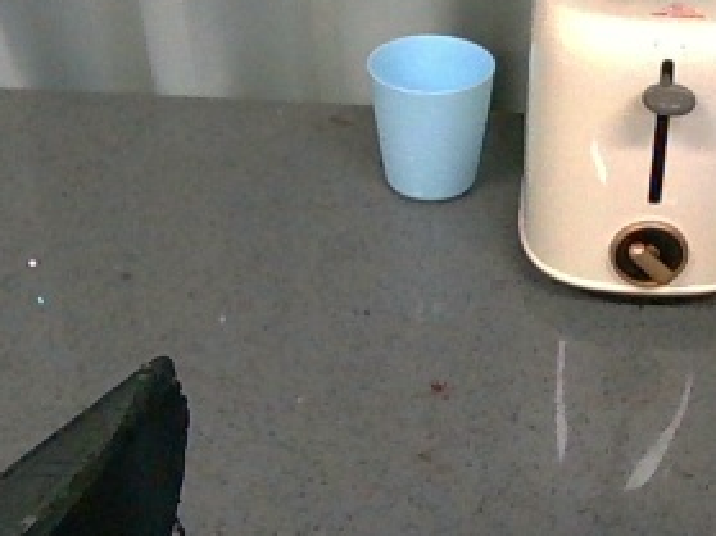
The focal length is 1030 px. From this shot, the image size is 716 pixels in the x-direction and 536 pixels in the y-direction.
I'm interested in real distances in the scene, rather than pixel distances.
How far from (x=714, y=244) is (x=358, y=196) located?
23.9 cm

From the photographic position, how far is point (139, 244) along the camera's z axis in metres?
0.632

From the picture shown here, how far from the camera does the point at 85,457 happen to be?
0.286 ft

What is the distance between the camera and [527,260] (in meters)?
0.598

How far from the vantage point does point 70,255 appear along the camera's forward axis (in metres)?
0.626

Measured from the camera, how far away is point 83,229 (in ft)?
2.127

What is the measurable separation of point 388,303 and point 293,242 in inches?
3.35

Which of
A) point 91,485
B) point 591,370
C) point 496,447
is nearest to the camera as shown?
point 91,485

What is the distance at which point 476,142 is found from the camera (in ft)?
2.085

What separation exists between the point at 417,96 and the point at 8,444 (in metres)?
0.281

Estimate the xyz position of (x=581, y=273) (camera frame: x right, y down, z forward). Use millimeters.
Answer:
(120, 3, 544)

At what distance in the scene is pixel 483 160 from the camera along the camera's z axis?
697 millimetres

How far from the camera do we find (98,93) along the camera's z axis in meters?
0.805

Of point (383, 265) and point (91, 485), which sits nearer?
point (91, 485)

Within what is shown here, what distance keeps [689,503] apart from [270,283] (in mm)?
263

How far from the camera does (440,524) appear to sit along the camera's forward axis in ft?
1.457

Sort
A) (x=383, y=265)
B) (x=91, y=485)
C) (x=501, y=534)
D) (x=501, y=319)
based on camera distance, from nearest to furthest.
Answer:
(x=91, y=485) → (x=501, y=534) → (x=501, y=319) → (x=383, y=265)

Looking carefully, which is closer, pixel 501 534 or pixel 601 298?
pixel 501 534

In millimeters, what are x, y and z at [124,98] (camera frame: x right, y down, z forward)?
(-173, -128, 794)

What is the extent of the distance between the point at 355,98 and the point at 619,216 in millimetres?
310

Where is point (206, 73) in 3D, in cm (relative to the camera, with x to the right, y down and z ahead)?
(-11.1, -14.5, 77.5)

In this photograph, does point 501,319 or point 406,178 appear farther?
point 406,178

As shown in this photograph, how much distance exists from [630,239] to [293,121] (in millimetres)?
317
